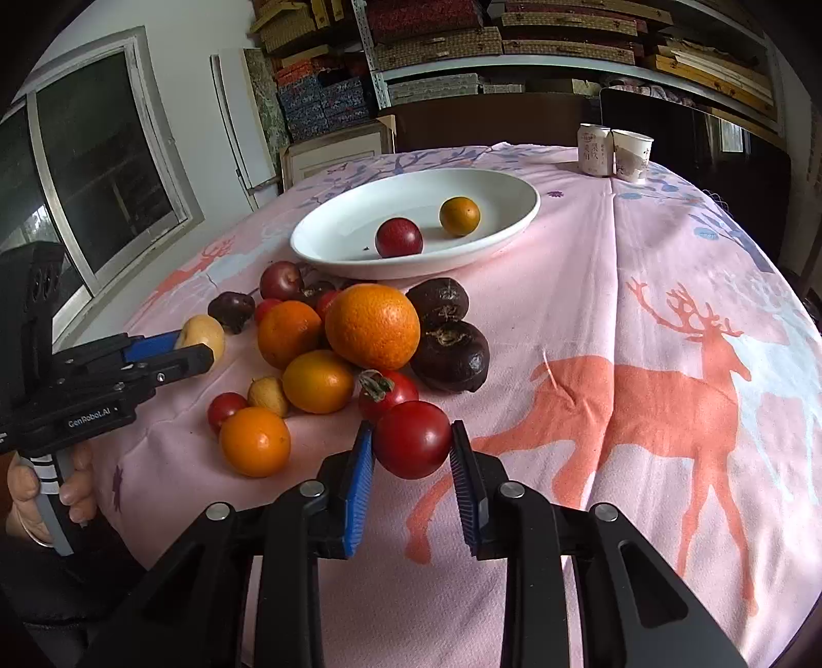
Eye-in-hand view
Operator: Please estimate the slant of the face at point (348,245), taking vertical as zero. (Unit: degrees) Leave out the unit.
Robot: 88
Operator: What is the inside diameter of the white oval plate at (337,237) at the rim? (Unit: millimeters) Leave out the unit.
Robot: 248
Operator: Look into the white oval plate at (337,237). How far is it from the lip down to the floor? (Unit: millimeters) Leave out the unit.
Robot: 30
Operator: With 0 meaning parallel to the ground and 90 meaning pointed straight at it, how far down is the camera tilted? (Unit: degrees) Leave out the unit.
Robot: 41
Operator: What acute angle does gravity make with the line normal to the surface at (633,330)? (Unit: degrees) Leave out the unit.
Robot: 0
